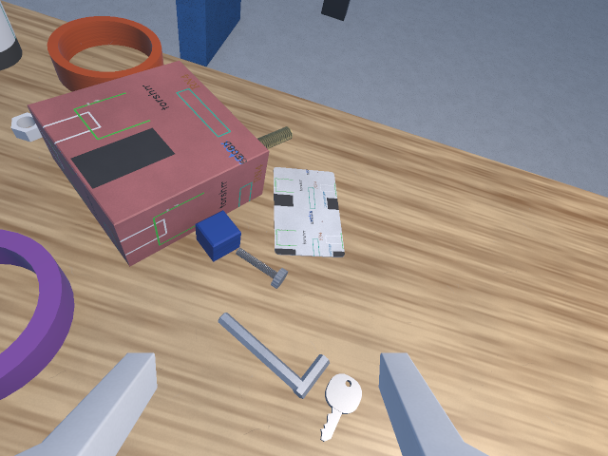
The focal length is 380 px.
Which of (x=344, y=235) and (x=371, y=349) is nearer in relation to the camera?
(x=371, y=349)

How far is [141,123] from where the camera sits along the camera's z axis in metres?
0.261

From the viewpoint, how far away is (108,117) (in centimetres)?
25.9

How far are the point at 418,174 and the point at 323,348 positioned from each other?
194mm

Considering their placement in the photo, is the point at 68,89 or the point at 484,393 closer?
the point at 484,393

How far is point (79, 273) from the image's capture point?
24.9 centimetres

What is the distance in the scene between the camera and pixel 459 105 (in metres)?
2.022

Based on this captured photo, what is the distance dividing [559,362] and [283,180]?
25.0cm

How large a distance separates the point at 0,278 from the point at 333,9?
240.9 cm

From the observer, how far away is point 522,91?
2225 millimetres

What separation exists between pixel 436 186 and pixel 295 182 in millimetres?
133

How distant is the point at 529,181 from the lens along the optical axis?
0.386 m

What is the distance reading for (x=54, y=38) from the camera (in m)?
0.333

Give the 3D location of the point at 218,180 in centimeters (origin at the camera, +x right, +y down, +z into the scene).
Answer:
(-5.7, -3.2, 25.4)

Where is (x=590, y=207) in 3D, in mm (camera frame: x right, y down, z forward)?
(285, -20, 382)

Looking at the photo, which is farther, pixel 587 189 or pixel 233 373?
pixel 587 189

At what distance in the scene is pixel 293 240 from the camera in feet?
0.962

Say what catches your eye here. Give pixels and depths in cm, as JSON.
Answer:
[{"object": "bolt", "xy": [264, 268], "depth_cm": 26.7}, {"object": "box", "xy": [152, 155], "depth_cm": 24.9}, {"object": "card", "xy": [306, 214], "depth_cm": 30.9}, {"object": "cube", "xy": [218, 236], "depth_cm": 25.8}, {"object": "nut", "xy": [22, 128], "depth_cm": 29.1}, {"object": "hex key", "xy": [274, 361], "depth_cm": 23.5}]
